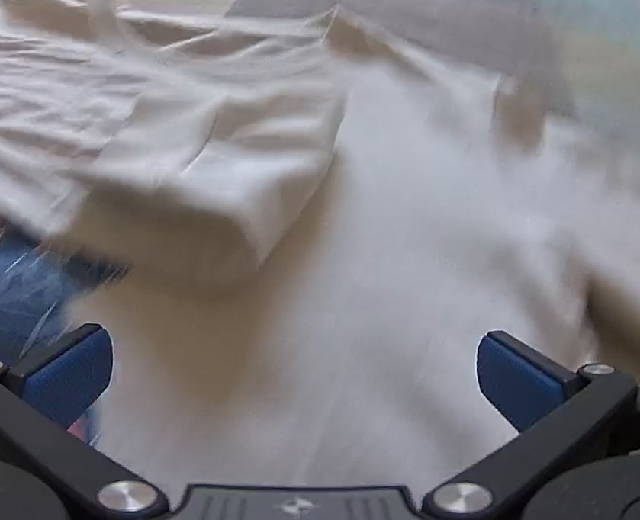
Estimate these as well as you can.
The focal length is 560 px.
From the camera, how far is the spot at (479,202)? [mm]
about 253 mm
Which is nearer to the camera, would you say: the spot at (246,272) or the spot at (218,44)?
the spot at (246,272)
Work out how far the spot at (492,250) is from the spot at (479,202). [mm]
about 30 mm
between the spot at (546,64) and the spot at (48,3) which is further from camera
the spot at (546,64)
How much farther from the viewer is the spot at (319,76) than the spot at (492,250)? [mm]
about 66 mm
